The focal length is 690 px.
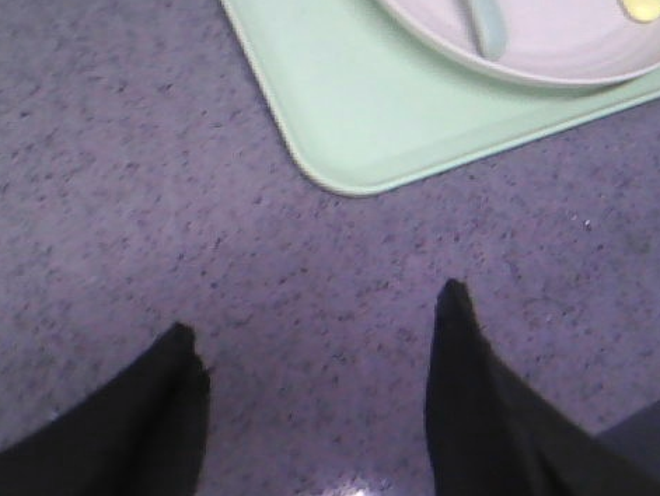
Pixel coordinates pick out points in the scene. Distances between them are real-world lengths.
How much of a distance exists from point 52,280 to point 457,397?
23.3 centimetres

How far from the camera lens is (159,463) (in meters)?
0.096

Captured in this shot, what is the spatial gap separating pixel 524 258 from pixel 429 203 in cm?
5.4

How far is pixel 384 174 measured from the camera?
0.332 meters

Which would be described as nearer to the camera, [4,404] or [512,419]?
[512,419]

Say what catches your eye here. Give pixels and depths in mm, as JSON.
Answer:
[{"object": "plate", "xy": [542, 2], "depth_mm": 385}]

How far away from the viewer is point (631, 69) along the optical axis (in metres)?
0.354

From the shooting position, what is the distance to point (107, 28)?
0.339 m

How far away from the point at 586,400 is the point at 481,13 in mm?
200

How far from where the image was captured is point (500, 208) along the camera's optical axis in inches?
13.54

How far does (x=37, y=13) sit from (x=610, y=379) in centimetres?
32.6

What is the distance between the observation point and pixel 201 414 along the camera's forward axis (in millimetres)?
120

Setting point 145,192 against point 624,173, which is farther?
point 624,173

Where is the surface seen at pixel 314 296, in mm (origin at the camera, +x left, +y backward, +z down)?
(7, -315, 22)

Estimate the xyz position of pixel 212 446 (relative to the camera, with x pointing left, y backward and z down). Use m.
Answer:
(0.049, -0.288, 0.082)

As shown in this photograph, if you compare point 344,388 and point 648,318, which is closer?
point 344,388

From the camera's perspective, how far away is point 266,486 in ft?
0.942

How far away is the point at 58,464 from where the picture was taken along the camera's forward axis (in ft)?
0.251
